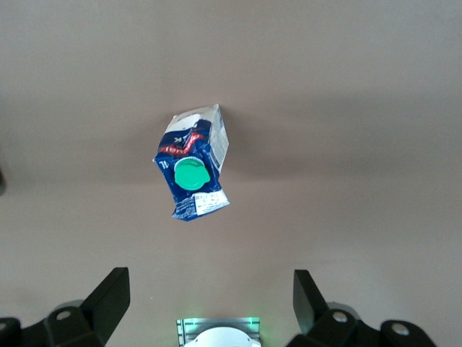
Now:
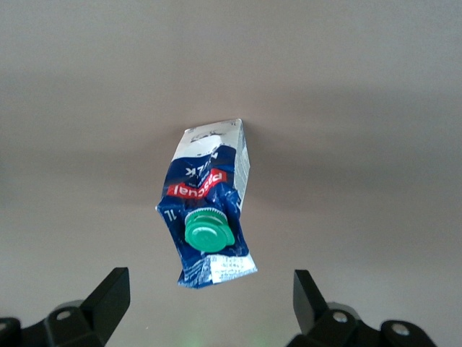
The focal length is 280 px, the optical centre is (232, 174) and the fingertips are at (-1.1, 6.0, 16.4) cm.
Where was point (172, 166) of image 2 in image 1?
[164, 137]
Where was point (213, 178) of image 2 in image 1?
[193, 138]
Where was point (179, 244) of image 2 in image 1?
[171, 186]
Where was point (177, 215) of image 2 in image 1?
[169, 165]
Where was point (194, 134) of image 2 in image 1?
[180, 116]
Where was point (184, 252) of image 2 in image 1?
[175, 191]
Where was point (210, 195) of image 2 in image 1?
[191, 150]
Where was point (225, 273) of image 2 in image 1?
[206, 206]
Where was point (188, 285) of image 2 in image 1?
[179, 216]
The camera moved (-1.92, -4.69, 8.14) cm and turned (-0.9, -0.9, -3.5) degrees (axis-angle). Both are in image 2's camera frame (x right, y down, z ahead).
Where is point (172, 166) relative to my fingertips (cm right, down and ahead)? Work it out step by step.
Same point in image 1: (164, 137)
Lens distortion: small
With the camera's turn undone = (164, 137) rotated by (0.9, 0.9, 3.5) degrees = (171, 129)
Shift in y = 129 - 166 = -37 px
Pixels from centre = 129 - 174 = -45 px
Depth = (focal length * move down - pixels from centre * move ahead) / shift = (280 * (-4.69) - (-45) * 8.14) / (-37) = (-1313.2 - (-366.3)) / (-37) = -946.9 / (-37) = 25.6 cm
Right of the camera = (x - centre x) * depth / focal length = (172 - 232) * 25.6 / 280 = -5.5 cm
Down from the camera = (y - centre y) * depth / focal length = (166 - 174) * 25.6 / 280 = -0.7 cm
Offset = (right, down, depth) - fingertips = (-5.5, -0.7, 25.6) - (-1.1, 6.0, 16.4) = (-4.4, -6.7, 9.2) cm
Between the fingers? no
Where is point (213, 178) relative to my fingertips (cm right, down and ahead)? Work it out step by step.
Same point in image 1: (193, 138)
Lens distortion: small
With the camera's turn undone = (193, 138) rotated by (0.9, 0.9, 3.5) degrees = (200, 131)
Shift in y = 131 - 178 = -47 px
Pixels from centre = 131 - 174 = -43 px
Depth = (focal length * move down - pixels from centre * move ahead) / shift = (280 * (-4.69) - (-43) * 8.14) / (-47) = (-1313.2 - (-350.02)) / (-47) = -963.18 / (-47) = 20.5 cm
Right of the camera = (x - centre x) * depth / focal length = (213 - 232) * 20.5 / 280 = -1.4 cm
Down from the camera = (y - centre y) * depth / focal length = (178 - 174) * 20.5 / 280 = 0.3 cm
Offset = (right, down, depth) - fingertips = (-1.4, 0.3, 20.5) - (-1.1, 6.0, 16.4) = (-0.3, -5.7, 4.1) cm
Between the fingers? no
